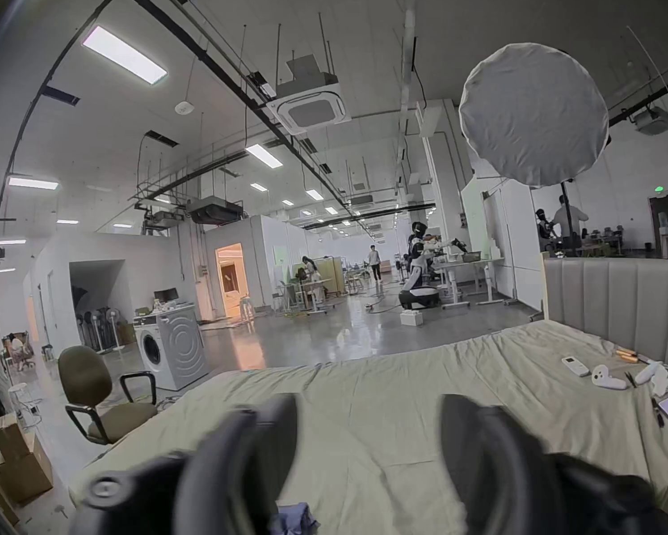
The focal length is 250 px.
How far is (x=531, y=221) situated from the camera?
2.294m

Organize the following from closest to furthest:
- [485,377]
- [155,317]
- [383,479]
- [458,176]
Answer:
[383,479] < [485,377] < [155,317] < [458,176]

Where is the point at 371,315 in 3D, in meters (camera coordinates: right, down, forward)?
(0.684, 0.875, 4.535)

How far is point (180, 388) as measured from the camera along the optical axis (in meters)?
2.215

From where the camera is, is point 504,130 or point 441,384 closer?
point 441,384

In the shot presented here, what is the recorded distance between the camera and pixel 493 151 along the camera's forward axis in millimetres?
1155

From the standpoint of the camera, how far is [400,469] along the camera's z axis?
1.456ft

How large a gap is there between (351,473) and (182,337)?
2574 mm

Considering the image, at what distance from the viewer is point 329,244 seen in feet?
23.514

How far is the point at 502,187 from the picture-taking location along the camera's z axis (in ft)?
9.717

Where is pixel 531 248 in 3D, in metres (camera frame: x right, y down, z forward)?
(2.311, -0.274, 2.391)

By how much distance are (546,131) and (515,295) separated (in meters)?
2.954

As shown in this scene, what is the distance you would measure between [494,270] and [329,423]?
425.3cm

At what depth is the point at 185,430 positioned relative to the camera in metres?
0.719

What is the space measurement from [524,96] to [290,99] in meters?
2.897

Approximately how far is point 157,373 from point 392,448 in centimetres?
279.7

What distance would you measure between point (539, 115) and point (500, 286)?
3.608m

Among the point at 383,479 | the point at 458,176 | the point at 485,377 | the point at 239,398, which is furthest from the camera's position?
the point at 458,176

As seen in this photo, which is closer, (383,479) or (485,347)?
(383,479)

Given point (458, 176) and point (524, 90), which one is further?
point (458, 176)

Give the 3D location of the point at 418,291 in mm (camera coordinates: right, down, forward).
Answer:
(1438, 406, 4191)

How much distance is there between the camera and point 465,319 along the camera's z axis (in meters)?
3.049

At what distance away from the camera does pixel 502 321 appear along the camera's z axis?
2572 mm
